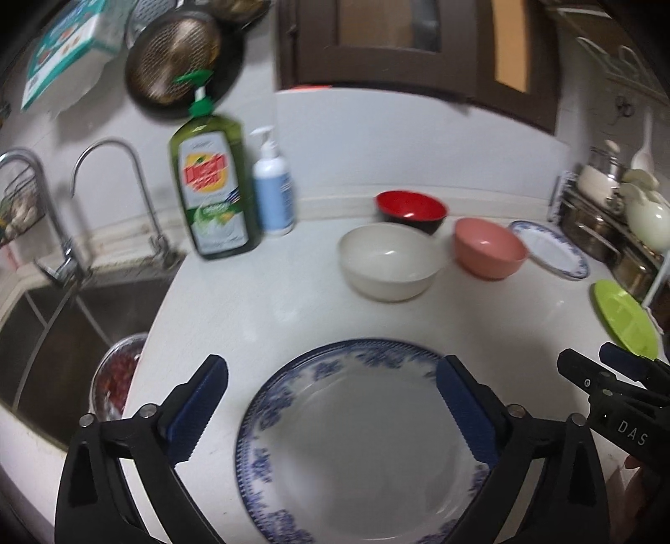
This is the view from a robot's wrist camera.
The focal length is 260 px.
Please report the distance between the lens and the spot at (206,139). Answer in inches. 10.2
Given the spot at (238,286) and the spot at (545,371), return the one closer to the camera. spot at (545,371)
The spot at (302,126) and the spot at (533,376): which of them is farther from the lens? spot at (302,126)
